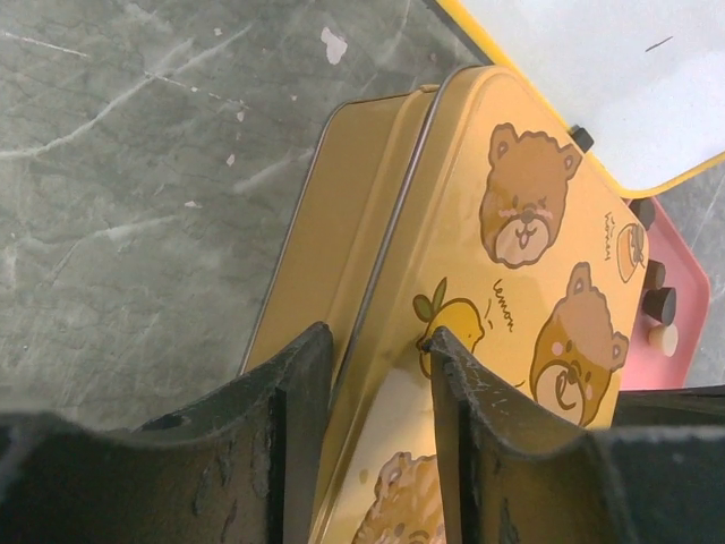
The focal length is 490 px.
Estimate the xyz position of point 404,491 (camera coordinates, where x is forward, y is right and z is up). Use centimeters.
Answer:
(15.6, 1.4, -7.0)

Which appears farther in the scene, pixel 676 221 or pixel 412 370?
pixel 676 221

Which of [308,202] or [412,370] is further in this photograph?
[308,202]

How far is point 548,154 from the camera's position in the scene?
17.1 centimetres

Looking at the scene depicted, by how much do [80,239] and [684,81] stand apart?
26.2 cm

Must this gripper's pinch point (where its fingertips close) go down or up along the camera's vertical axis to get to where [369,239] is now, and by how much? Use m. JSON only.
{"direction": "up", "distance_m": 0.028}

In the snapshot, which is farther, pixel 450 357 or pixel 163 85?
pixel 163 85

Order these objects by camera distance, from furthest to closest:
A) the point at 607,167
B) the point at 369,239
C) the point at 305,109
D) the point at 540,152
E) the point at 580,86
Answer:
the point at 607,167 → the point at 580,86 → the point at 305,109 → the point at 540,152 → the point at 369,239

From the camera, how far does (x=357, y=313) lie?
141 mm

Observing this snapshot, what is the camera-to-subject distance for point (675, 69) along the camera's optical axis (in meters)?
0.22

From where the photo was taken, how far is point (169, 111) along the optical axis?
164mm

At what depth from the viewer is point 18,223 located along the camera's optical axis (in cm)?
14.7

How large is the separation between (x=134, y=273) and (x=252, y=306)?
4.3cm

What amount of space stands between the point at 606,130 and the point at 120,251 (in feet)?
0.76

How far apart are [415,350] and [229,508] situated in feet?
0.29

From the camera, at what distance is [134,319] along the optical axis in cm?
16.9

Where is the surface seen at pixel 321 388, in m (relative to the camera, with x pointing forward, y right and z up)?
(0.127, -0.010, -0.030)

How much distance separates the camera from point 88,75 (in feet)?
0.49

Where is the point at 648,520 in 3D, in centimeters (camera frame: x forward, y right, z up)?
(2.9, 1.8, -1.6)

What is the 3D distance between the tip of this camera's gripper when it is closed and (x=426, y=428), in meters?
0.04

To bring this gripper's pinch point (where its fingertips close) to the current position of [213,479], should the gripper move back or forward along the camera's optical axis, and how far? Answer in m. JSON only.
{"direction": "back", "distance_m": 0.092}

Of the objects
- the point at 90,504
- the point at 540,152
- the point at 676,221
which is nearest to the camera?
the point at 90,504

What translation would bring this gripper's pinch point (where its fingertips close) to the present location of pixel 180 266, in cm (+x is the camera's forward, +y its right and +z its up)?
(2.5, -6.8, 2.0)

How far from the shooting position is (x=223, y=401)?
0.09 metres

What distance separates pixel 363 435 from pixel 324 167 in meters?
0.09

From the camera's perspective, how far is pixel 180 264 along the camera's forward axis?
174 mm

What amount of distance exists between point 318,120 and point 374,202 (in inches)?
2.54
